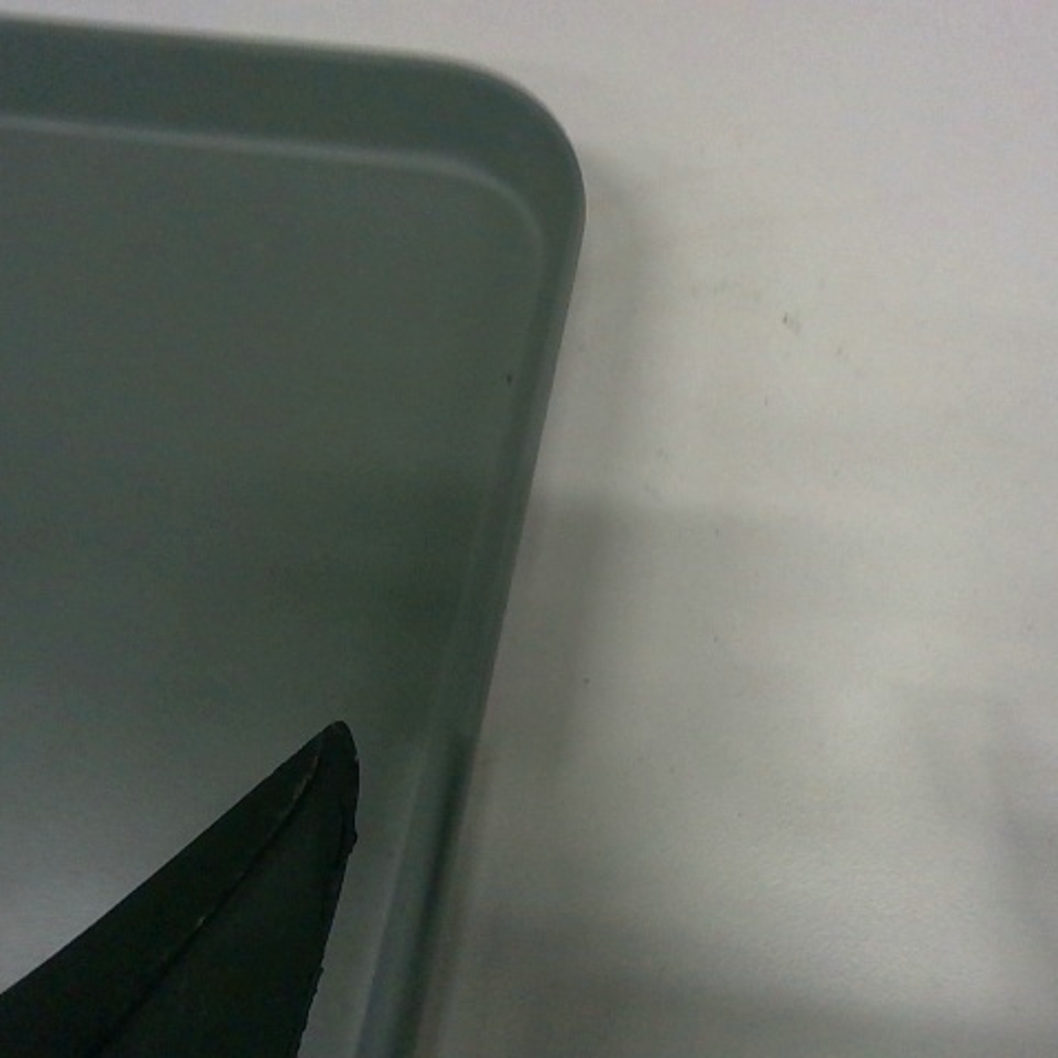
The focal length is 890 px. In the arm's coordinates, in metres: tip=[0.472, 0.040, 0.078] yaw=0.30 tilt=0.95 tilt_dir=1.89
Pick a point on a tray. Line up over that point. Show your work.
Tray: pixel (243, 287)
Going straight down, the gripper lands at: (707, 781)
Error right in the image ≈ -0.079 m
Error up in the image ≈ 0.081 m
Image right, in the arm's axes = (cos(yaw), sin(yaw)) = (cos(0.30), sin(0.30)) = (0.955, 0.296)
Image up, in the arm's axes = (-sin(yaw), cos(yaw)) = (-0.296, 0.955)
Move = error right × image right + error up × image up = -0.079 × (0.955, 0.296) + 0.081 × (-0.296, 0.955) = (-0.099, 0.054) m
Goal = tip + move = (0.472, 0.040) + (-0.099, 0.054) = (0.373, 0.094) m
Length of the move = √((-0.099)² + 0.054²) = 0.113 m
Lined up already (within 0.02 m)? 0.113 ≥ 0.02, so no
